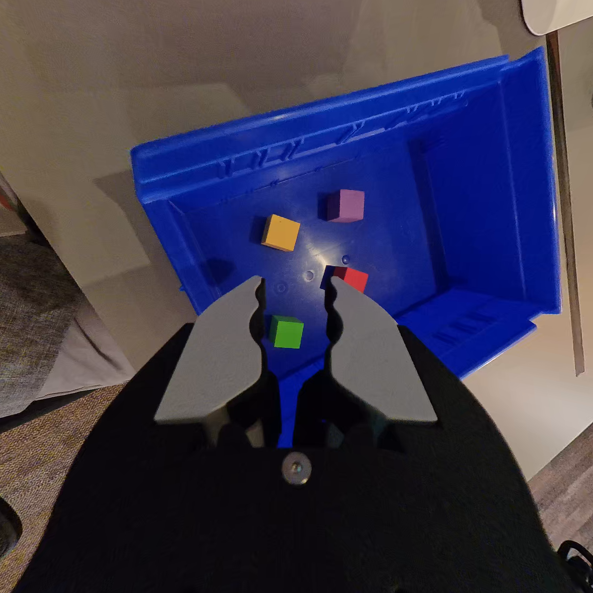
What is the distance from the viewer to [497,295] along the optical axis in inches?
10.68

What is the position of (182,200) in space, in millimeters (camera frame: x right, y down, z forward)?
(-81, -68, 178)

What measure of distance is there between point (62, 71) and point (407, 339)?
27.8cm

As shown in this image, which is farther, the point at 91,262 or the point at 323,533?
the point at 91,262

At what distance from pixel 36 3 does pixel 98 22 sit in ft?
0.11

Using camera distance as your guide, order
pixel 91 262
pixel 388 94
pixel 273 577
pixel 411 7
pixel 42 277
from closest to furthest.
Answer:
pixel 273 577
pixel 388 94
pixel 91 262
pixel 411 7
pixel 42 277

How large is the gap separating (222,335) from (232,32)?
0.838ft

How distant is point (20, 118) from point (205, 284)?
167 millimetres

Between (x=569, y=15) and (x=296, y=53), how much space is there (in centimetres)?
37.4

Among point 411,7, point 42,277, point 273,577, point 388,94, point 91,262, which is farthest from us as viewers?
point 42,277

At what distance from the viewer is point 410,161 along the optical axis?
27.1cm

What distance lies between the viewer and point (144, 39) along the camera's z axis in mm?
185

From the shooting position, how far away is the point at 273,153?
0.17 m

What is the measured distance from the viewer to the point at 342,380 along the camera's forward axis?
0.07m

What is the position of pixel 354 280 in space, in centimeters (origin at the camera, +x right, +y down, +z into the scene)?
(5.6, -1.5, 24.1)

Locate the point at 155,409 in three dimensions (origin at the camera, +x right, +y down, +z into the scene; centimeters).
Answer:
(-3.6, 2.9, 6.4)

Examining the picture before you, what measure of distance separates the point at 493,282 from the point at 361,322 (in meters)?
0.26

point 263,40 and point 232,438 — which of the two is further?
point 263,40

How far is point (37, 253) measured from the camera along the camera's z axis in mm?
295

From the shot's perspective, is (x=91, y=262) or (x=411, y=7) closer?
(x=91, y=262)

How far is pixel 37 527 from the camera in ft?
2.79

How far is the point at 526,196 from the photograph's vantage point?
0.22 metres

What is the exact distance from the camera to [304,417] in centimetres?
20.9
